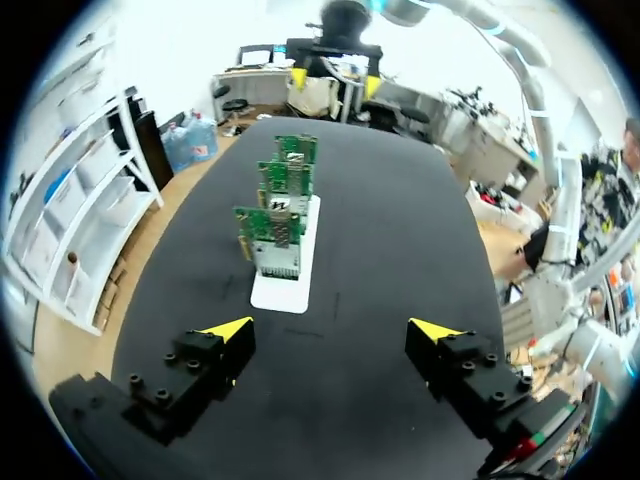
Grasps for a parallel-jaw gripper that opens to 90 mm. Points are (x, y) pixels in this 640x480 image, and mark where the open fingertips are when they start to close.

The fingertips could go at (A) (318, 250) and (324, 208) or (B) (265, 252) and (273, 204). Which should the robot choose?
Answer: B

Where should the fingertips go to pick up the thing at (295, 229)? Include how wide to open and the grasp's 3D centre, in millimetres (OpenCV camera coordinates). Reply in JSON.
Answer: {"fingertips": [[223, 224], [314, 228]], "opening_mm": 90, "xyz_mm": [-59, -17, 192]}

